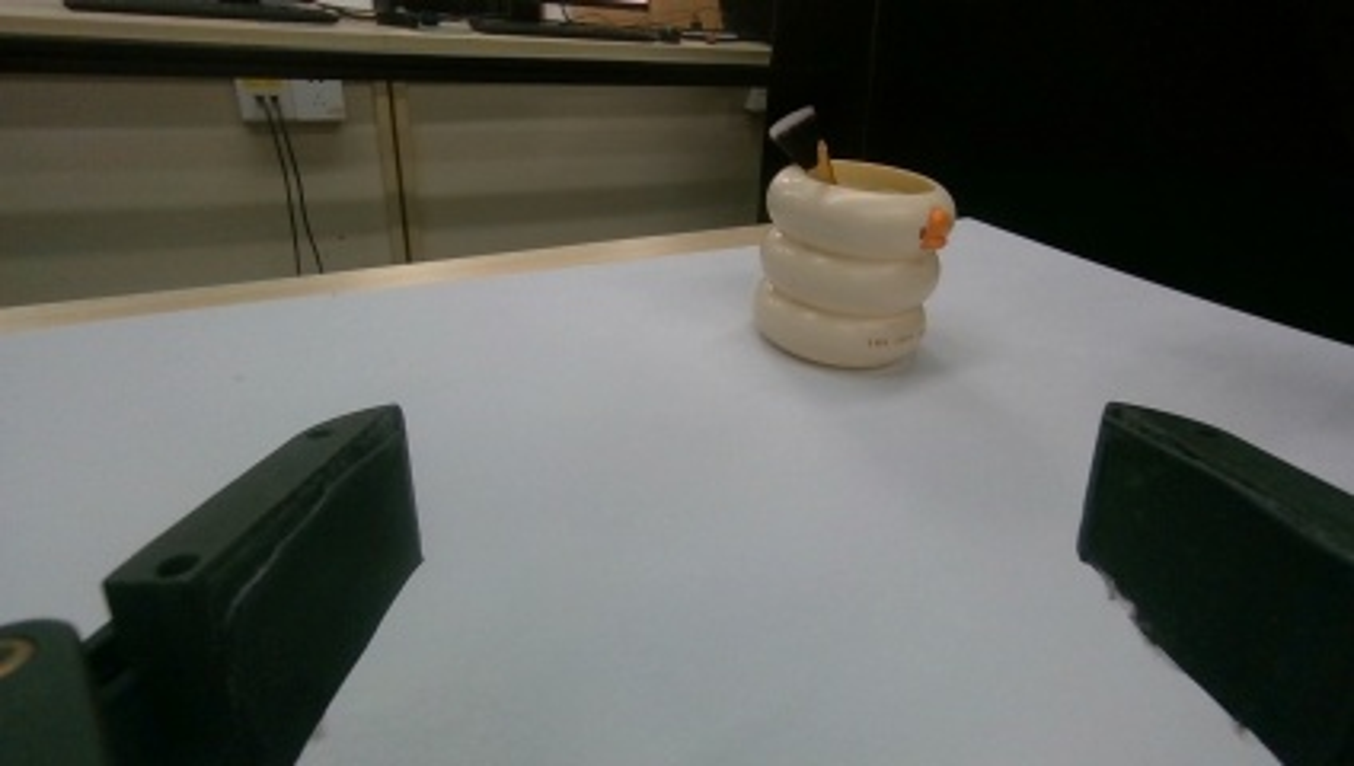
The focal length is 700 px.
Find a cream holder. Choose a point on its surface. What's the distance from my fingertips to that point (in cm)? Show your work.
Where the fingertips would meet: at (736, 429), depth ≈ 11.4 cm
Cream holder: at (857, 231), depth ≈ 35.0 cm
Ahead = object depth − fingertip depth = 35.0 − 11.4 = 23.6 cm
Right of the fingertips ≈ 8.1 cm
Down from the fingertips ≈ -8.4 cm
Distance = √(ahead² + right² + down²) = √(23.6² + 8.1² + (-8.4)²) = 26.3 cm
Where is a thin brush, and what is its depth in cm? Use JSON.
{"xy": [796, 135], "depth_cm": 36.3}
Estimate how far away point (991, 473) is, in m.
0.314
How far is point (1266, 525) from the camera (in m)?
0.069
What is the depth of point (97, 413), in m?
0.296
